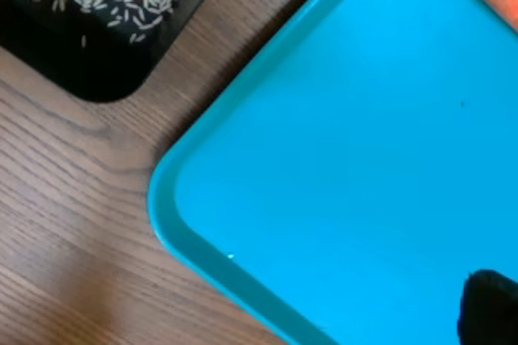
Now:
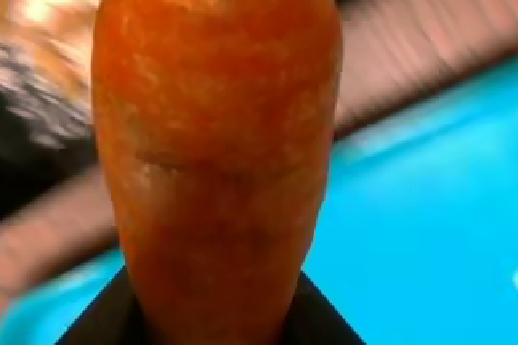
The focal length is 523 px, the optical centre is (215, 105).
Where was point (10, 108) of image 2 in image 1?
[103, 23]
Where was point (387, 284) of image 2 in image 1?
[419, 54]
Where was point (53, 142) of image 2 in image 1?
[142, 36]
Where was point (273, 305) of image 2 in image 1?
on the gripper
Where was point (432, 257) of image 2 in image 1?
[445, 20]
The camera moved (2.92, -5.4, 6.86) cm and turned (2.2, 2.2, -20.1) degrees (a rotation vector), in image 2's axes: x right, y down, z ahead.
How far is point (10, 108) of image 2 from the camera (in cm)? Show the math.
Same point in image 1: (103, 23)
Lens distortion: small
With the camera's turn undone = (103, 23) rotated by (-2.2, -2.2, 20.1) degrees = (115, 6)
Disparity in x = 115 − 10 = 105 px
Pixels from centre = 115 − 215 = -100 px
Depth = (focal length × move right − pixels from centre × move ahead) / disparity = (523 × 2.92 − (-100) × 6.86) / 105 = (1527.16 − (-686)) / 105 = 2213.16 / 105 = 21.1 cm
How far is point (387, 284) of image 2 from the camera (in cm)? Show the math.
Same point in image 1: (419, 54)
Lens distortion: small
With the camera's turn undone = (419, 54) rotated by (-2.2, -2.2, 20.1) degrees = (398, 143)
Disparity in y = 143 − 284 = -141 px
Pixels from centre = 143 − 105 = 38 px
Depth = (focal length × move down − pixels from centre × move ahead) / disparity = (523 × (-5.4) − 38 × 6.86) / (-141) = (-2824.2 − 260.68) / (-141) = -3084.88 / (-141) = 21.9 cm
